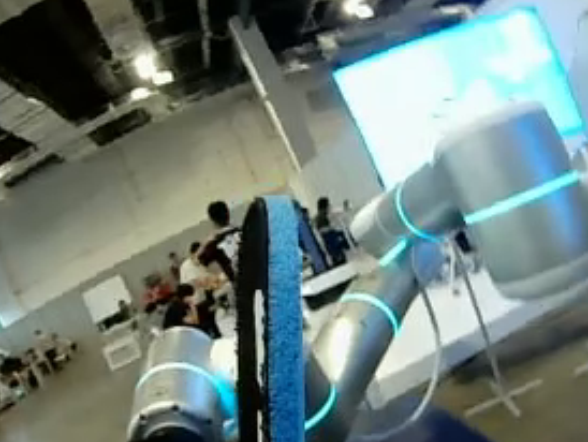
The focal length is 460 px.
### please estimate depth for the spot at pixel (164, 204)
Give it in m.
7.615 m

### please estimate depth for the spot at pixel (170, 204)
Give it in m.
7.620 m

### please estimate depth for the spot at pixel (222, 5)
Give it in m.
6.017 m

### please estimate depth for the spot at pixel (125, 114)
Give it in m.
7.599 m

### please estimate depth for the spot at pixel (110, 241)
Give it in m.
7.506 m

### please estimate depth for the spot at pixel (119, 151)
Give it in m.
7.568 m

